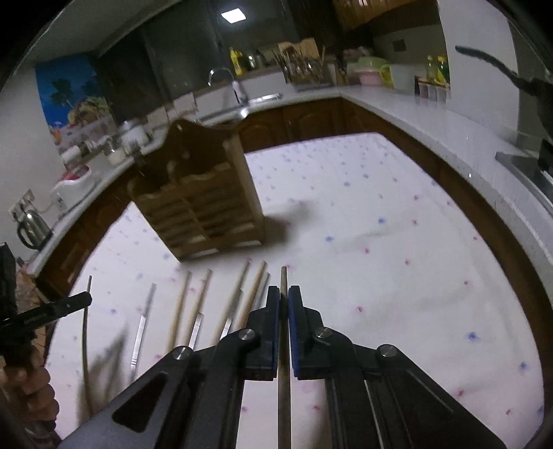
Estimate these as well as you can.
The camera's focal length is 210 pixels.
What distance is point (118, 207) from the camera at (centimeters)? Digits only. 104.2
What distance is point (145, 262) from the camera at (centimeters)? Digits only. 31.9
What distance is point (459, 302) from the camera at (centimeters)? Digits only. 14.8
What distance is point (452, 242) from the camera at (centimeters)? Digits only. 19.5
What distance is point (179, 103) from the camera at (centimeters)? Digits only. 142.9
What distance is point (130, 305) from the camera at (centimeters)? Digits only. 25.2
